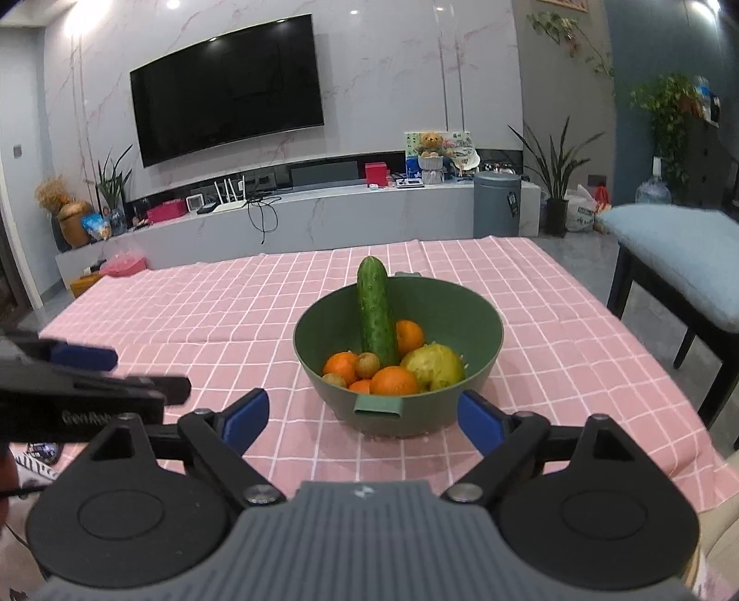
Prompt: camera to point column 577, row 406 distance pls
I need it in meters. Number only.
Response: 0.290

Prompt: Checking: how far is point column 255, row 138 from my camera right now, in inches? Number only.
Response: 69.8

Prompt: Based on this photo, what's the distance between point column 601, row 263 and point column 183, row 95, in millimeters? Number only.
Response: 2497

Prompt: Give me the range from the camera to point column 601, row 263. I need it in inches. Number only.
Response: 58.1

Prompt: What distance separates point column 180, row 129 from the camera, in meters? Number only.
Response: 1.634

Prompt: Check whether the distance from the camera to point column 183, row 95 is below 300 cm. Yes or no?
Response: Yes

